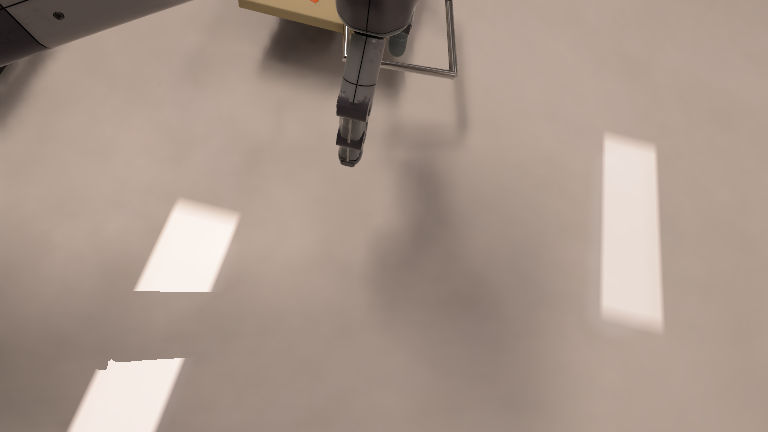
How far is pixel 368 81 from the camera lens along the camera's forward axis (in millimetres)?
386

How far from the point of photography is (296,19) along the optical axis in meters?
0.565

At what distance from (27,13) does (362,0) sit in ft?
0.563

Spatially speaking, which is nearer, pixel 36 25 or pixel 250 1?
pixel 36 25

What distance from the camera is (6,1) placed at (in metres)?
0.243

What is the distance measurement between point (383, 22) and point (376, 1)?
0.015m

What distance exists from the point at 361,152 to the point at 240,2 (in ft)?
0.732

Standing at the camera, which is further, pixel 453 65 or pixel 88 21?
pixel 453 65

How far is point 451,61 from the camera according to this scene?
558 millimetres

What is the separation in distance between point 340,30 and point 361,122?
0.637 ft

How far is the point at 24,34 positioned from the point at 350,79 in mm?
183

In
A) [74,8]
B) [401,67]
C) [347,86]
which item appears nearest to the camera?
[74,8]

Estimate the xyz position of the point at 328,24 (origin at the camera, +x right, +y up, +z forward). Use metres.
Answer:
(-0.051, 0.177, 0.562)

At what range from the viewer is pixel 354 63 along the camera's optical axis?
382mm

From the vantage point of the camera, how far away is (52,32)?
0.853 feet

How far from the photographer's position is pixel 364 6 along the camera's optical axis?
35.2 centimetres

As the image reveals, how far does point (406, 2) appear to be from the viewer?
35.9 cm

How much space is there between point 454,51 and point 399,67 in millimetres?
59

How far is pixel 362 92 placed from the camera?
0.388 m

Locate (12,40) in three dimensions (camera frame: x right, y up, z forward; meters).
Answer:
(-0.158, 0.075, 0.259)

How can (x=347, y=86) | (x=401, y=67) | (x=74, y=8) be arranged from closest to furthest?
1. (x=74, y=8)
2. (x=347, y=86)
3. (x=401, y=67)

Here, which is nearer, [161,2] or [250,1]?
[161,2]

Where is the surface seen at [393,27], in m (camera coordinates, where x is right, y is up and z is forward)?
(0.006, 0.114, 0.367)
